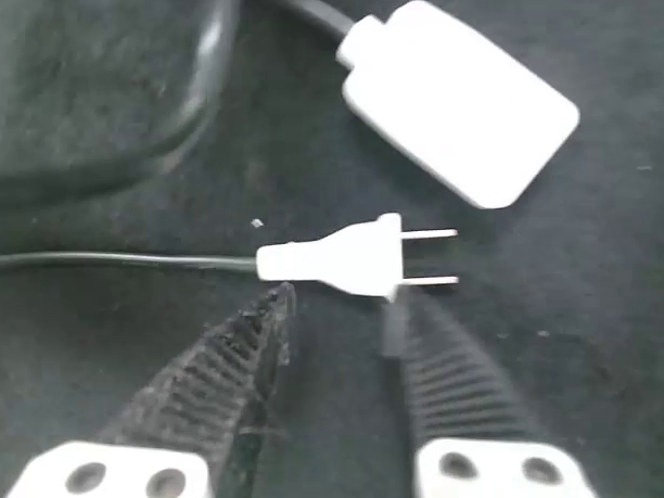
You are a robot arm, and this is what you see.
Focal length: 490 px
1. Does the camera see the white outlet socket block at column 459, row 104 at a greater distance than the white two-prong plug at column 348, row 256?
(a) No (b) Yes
a
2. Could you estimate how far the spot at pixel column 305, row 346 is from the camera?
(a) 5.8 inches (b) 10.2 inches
a
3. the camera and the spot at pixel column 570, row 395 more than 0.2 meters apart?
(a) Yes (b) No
b
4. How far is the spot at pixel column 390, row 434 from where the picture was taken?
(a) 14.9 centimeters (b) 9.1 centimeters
a
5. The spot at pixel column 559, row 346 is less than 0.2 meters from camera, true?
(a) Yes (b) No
a
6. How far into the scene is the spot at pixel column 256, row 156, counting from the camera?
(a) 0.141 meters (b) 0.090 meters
a
